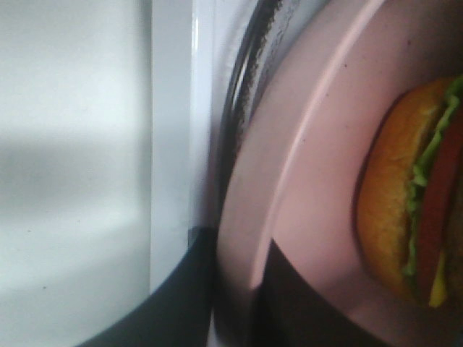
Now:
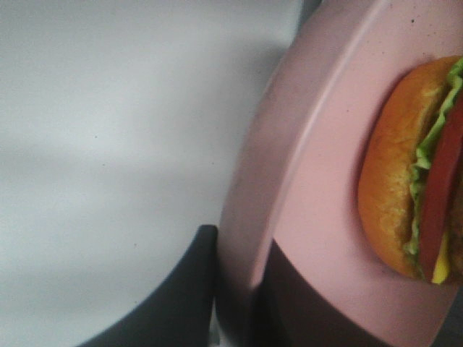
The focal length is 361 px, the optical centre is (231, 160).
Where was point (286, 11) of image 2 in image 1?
[101, 24]
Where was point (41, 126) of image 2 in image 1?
out of view
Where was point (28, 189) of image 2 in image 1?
out of view
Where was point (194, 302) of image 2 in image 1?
on the gripper
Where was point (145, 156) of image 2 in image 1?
out of view
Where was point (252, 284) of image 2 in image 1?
moved
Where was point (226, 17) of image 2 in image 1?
out of view
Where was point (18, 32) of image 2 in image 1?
out of view
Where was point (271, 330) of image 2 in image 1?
on the gripper
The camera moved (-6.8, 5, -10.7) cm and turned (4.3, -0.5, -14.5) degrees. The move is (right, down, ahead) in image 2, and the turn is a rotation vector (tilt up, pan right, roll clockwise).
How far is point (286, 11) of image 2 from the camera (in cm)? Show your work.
In image 1: (101, 24)
Lens distortion: small
Corrected for the turn = (101, 24) rotated by (-4.3, 0.5, 14.5) degrees = (142, 28)
Parallax in x = 142 − 286 = -144 px
Pixels from centre = 142 − 231 = -89 px
Depth = (focal length × move right − pixels from centre × move ahead) ÷ parallax = (361 × (-6.8) − (-89) × (-10.7)) ÷ (-144) = (-2454.8 − 952.3) ÷ (-144) = -3407.1 ÷ (-144) = 23.7 cm
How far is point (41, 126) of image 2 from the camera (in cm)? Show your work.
In image 1: out of view, so can't triangulate
Estimated depth ≈ 17.0 cm
